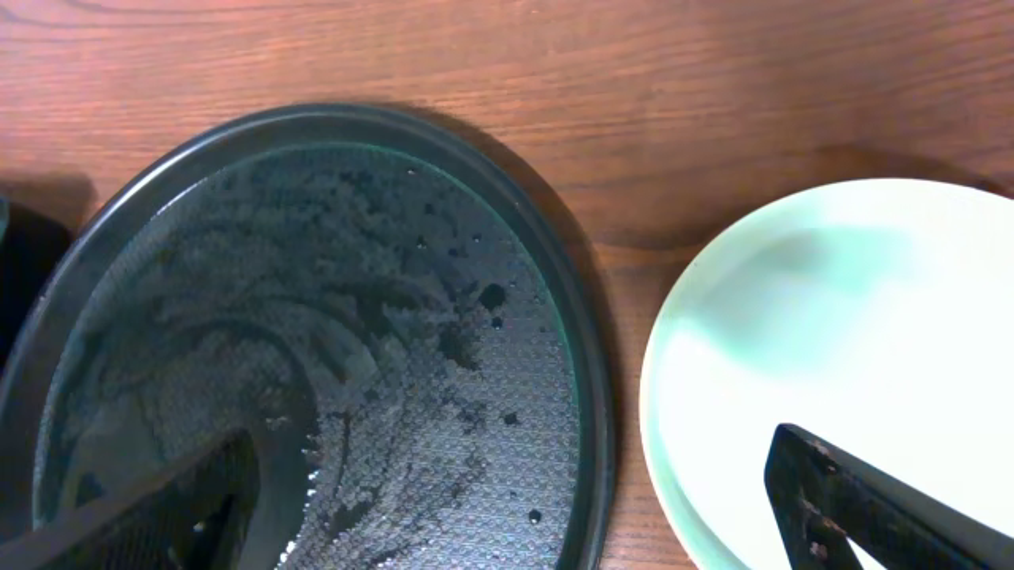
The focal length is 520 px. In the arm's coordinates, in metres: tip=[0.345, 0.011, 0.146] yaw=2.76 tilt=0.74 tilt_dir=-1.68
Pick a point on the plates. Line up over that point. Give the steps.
Plates: pixel (840, 349)
Where the gripper would land: (579, 447)
Offset right in the picture ≈ 0.112 m
Offset up in the picture ≈ 0.042 m
Picture right, in the arm's axes = (cos(yaw), sin(yaw)) = (cos(2.76), sin(2.76)) = (-0.928, 0.372)
Picture up, in the arm's axes = (-sin(yaw), cos(yaw)) = (-0.372, -0.928)
Move = offset right × picture right + offset up × picture up = 0.112 × (-0.928, 0.372) + 0.042 × (-0.372, -0.928) = (-0.120, 0.003) m
New position = tip + move = (0.345, 0.011) + (-0.120, 0.003) = (0.225, 0.014) m
Distance to move = √((-0.120)² + 0.003²) = 0.120 m
Lined up before the move (within 0.02 m)? 0.120 ≥ 0.02, so no
